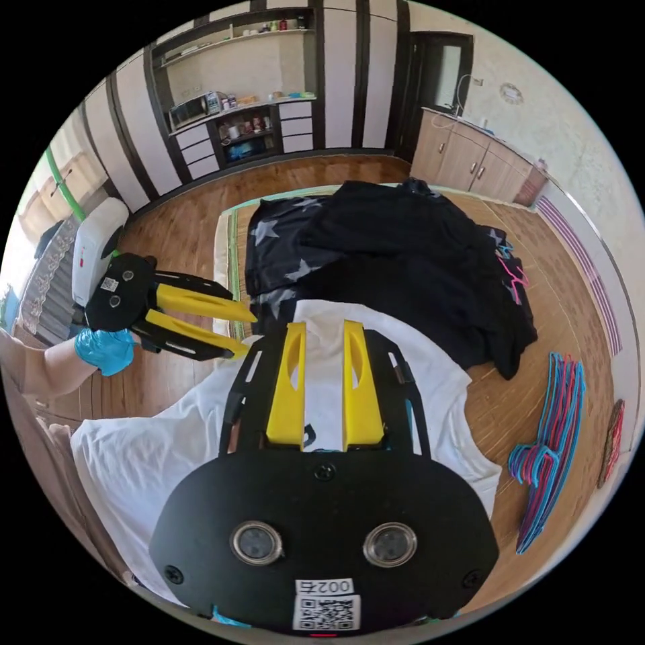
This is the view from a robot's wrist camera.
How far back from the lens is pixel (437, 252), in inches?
Somewhere near 14.3 in.
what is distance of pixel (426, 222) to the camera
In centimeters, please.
Depth: 41.8 cm.
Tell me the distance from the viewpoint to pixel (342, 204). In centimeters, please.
43.9 cm or so.
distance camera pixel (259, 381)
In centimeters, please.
Around 7.7 cm.
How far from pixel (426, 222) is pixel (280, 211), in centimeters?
Looks like 39.1 cm.
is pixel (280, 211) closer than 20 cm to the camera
nope
